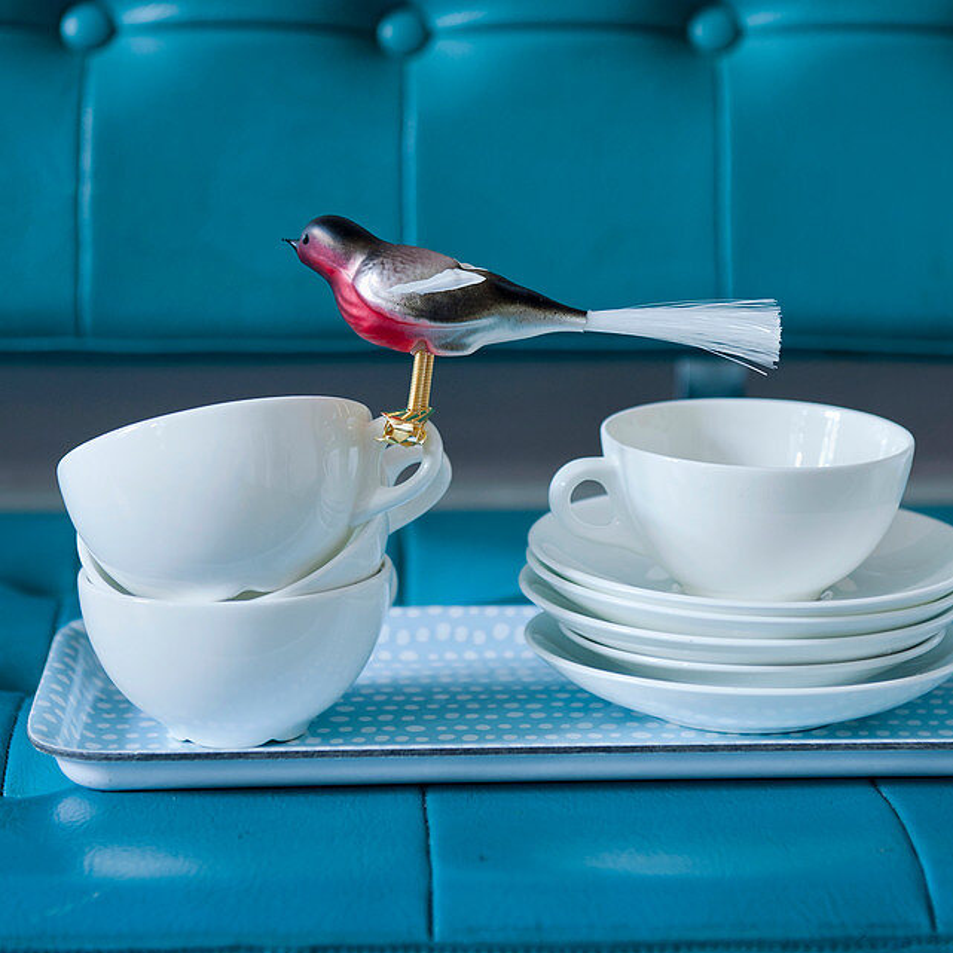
How far off is the white feather tail from whoever took this picture (cm)? No need to be exact. Leave out the unit. 77
Determine whether the white saucer @ (x=748, y=699) is located at a distance greater than 40 cm from the camera. yes
Depth estimate for point (x=683, y=420), please. Measure in cm. No need to be exact. Leave out the unit. 79
I'd like the distance from the camera to point (x=231, y=671). Measure in cm. No need to be exact. Leave out the unit. 69
How far off is the white teacup @ (x=238, y=494) from whoever took this picture (cm)? No need to be exact. Leave out the unit. 69
depth from camera for point (x=705, y=631)
Measure in cm. No need to be exact. Leave out the unit. 72
How much is the distance from the white feather tail @ (x=703, y=327) to the white saucer @ (x=748, y=699) (cm)? No need to be exact. Leave out the unit. 13
If I'm looking through this camera, how far away is point (x=653, y=742) (cm)? No need to be exact. Leave out the unit. 70
